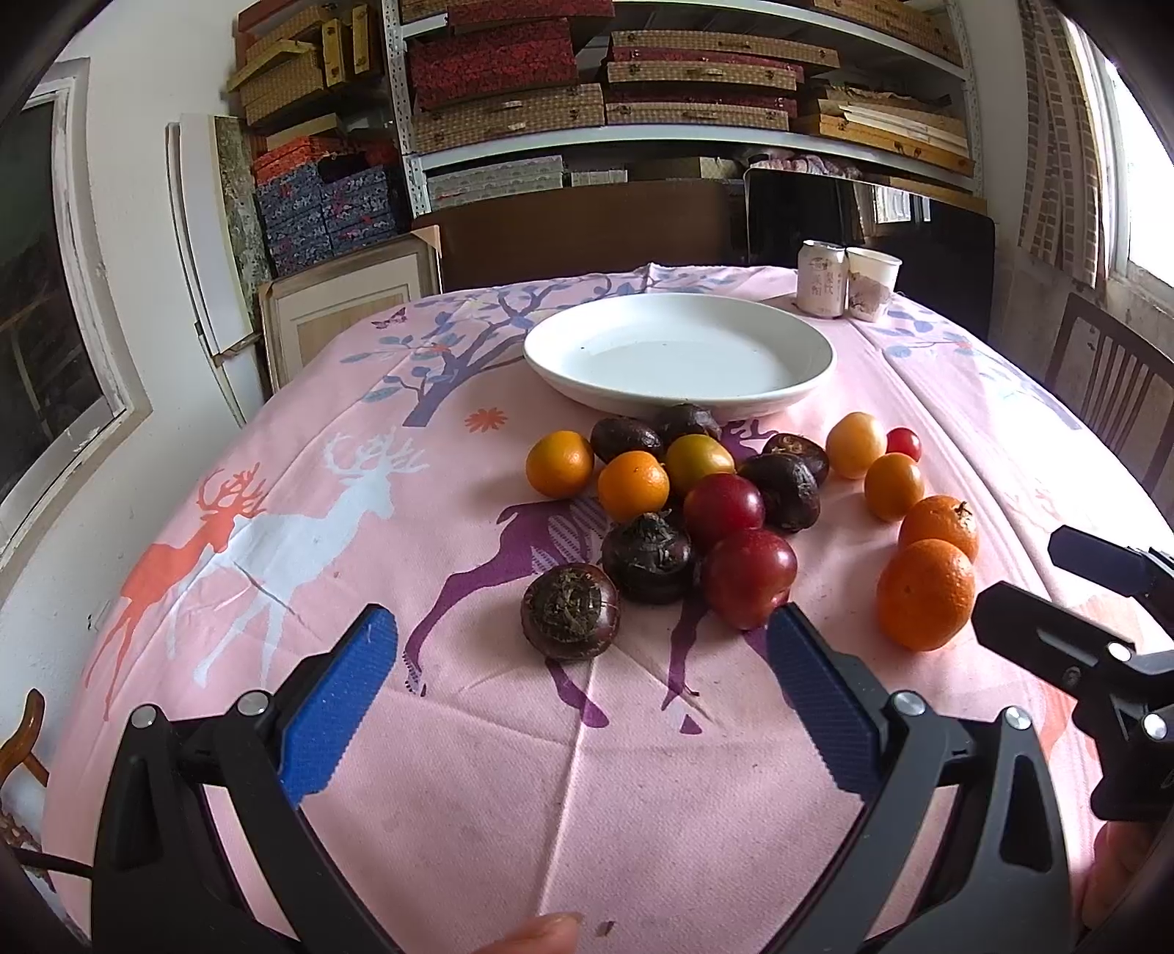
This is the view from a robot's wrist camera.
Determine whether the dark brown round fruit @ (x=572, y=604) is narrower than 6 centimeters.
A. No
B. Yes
B
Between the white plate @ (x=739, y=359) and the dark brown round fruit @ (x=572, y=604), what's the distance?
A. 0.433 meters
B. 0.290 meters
B
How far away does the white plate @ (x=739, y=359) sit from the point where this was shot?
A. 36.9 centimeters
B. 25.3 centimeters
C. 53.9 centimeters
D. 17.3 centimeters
A
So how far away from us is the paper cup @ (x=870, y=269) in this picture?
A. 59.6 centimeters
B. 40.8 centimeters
B
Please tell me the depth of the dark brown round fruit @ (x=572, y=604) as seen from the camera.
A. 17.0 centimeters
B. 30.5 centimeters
A
